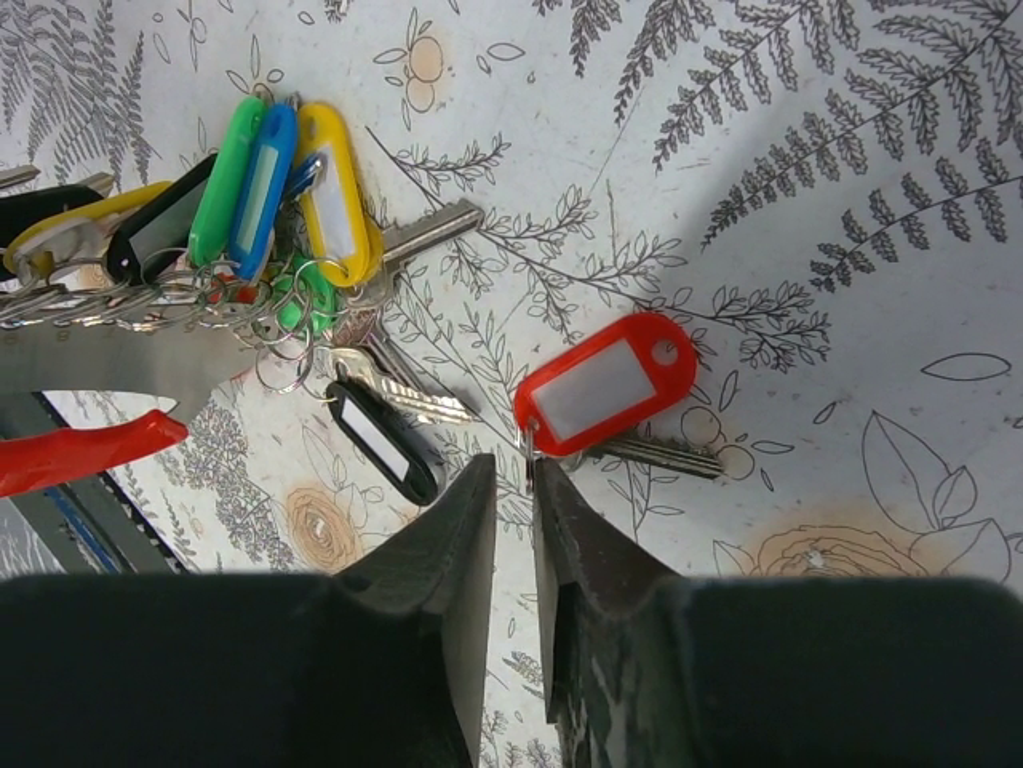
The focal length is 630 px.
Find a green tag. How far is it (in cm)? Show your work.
Pixel: (232, 176)
Opposite edges: (201, 264), (249, 96)
Size in pixels = sqrt((249 - 201)^2 + (264 - 96)^2) = 175 px
Real size: about 4.6 cm
Distance from the camera = focal length * real size / size in pixels = 630 * 4.6 / 175 = 16.6 cm
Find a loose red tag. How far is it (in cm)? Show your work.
Pixel: (608, 384)
Opposite edges: (581, 342), (630, 429)
Size in pixels = sqrt((630 - 581)^2 + (429 - 342)^2) = 100 px
Real size: about 2.2 cm
Distance from the camera = focal length * real size / size in pixels = 630 * 2.2 / 100 = 13.9 cm
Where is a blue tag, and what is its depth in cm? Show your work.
Pixel: (272, 176)
Opposite edges: (239, 277), (286, 103)
Size in pixels = sqrt((286 - 239)^2 + (277 - 103)^2) = 180 px
Real size: about 4.8 cm
Distance from the camera = focal length * real size / size in pixels = 630 * 4.8 / 180 = 16.8 cm
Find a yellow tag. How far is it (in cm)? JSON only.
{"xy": [336, 192], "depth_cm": 16.7}
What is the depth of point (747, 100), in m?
0.112
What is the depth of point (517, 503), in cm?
17.3
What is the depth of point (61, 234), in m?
0.152
